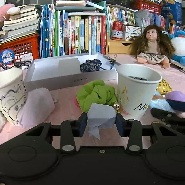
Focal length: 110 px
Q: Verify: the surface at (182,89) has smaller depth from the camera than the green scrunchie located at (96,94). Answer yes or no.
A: No
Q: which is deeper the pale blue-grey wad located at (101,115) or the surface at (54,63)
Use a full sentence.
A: Depth comparison of the pale blue-grey wad located at (101,115) and the surface at (54,63): the farther is the surface at (54,63).
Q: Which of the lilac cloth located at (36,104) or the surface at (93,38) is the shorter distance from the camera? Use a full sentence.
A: Of the lilac cloth located at (36,104) and the surface at (93,38), the one in front from the camera's view is the lilac cloth located at (36,104).
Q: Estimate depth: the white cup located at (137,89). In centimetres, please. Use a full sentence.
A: Seen from the camera, the white cup located at (137,89) lies at a depth of 15.2 centimetres.
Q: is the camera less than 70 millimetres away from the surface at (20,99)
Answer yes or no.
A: No
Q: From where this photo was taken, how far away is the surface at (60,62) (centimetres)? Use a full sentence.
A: The camera is separated from the surface at (60,62) by 28.2 centimetres.
